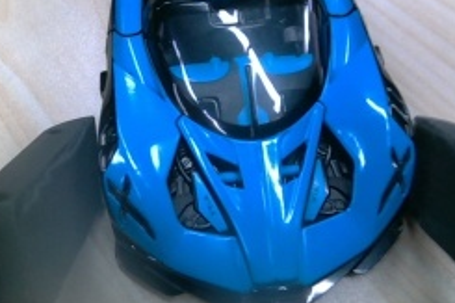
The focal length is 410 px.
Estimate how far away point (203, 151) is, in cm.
7.1
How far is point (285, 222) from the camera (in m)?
0.073
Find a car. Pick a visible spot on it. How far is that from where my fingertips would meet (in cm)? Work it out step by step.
Where the fingertips would meet: pixel (248, 140), depth: about 11.2 cm
Car: pixel (253, 134), depth: about 7.2 cm
Ahead = object depth - fingertip depth = 7.2 - 11.2 = -4.0 cm
Right of the fingertips: about -0.2 cm
Down from the fingertips: about -0.3 cm
Straight-line distance = sqrt(ahead^2 + right^2 + down^2) = sqrt((-4.0)^2 + (-0.2)^2 + (-0.3)^2) = 4.0 cm
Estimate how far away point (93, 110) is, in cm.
11.6
